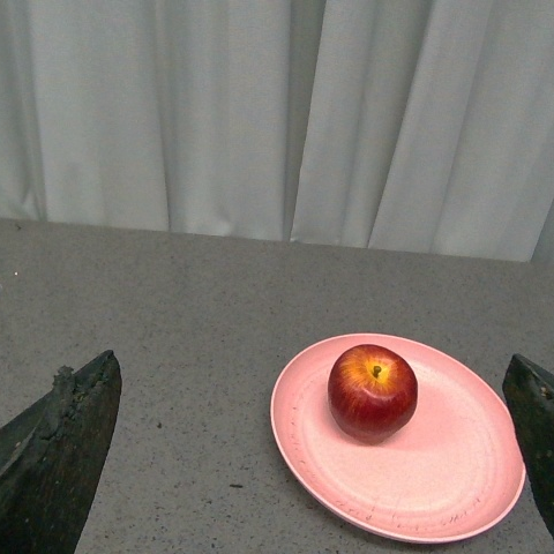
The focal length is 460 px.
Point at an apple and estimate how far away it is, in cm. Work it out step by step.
Location: (373, 383)
Endpoints: (350, 435), (392, 352)
Size in pixels = √((392 - 350)² + (435 - 352)²) = 93 px
Real size ≈ 8.3 cm
Depth = focal length × real size / size in pixels = 460 × 8.3 / 93 = 41.1 cm
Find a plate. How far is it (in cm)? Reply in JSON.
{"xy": [444, 478], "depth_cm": 39.5}
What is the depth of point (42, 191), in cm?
76.5
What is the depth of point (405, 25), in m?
0.583
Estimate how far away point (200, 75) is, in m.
0.635
